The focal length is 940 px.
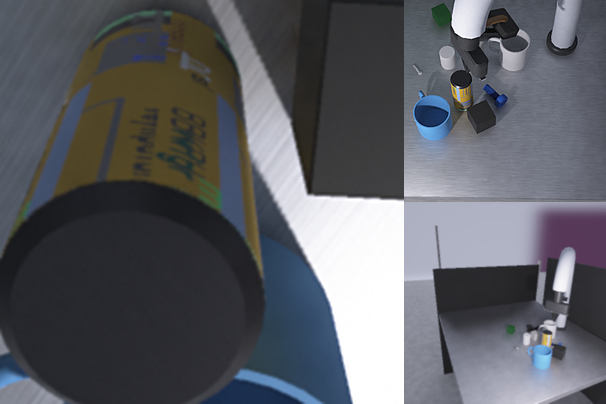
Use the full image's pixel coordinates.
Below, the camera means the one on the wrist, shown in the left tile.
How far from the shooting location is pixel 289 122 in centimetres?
30.7

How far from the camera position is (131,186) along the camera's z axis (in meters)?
0.17

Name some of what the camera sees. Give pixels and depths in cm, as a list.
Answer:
- can [138, 228]: 17.3 cm

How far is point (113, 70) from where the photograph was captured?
23.6 centimetres

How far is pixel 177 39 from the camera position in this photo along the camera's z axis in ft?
0.85
